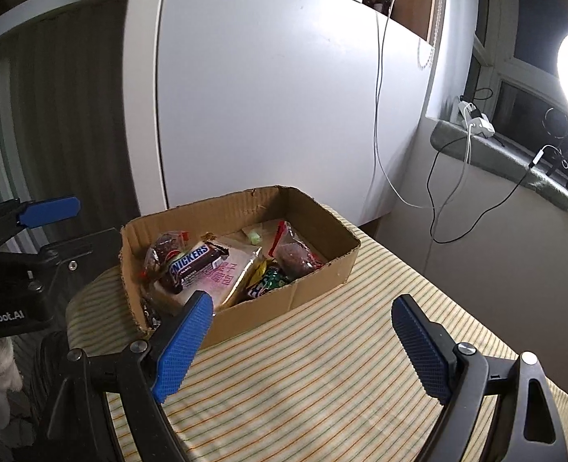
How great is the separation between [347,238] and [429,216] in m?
0.441

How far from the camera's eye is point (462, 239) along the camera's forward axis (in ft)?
1.765

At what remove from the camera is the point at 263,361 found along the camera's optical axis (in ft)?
0.723

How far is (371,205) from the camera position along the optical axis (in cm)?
63.7

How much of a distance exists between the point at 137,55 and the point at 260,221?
0.293 meters

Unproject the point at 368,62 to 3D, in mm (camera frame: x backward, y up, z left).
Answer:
(-361, 305, -148)

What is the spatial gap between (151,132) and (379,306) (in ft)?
1.124

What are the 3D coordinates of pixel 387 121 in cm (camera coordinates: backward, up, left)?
(-48.4, 24.2, -22.7)

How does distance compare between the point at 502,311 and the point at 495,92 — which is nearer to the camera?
the point at 502,311

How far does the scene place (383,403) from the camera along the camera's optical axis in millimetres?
187

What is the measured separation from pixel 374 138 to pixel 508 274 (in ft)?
1.578

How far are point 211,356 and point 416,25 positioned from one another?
80.2 cm

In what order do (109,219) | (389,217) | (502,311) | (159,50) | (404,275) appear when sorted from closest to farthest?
(159,50)
(404,275)
(109,219)
(502,311)
(389,217)

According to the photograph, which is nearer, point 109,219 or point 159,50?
point 159,50

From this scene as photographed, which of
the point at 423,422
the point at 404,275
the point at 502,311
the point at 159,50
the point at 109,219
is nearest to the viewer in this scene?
the point at 423,422

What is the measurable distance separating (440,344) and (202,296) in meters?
0.097

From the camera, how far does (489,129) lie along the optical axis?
0.463 metres

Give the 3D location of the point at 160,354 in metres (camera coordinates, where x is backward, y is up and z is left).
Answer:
(-0.068, -0.040, 0.041)

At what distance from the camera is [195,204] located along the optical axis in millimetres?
319

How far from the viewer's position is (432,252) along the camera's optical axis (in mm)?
623

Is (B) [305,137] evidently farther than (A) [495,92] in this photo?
No

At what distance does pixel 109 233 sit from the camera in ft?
0.387

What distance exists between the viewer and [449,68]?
0.487 meters
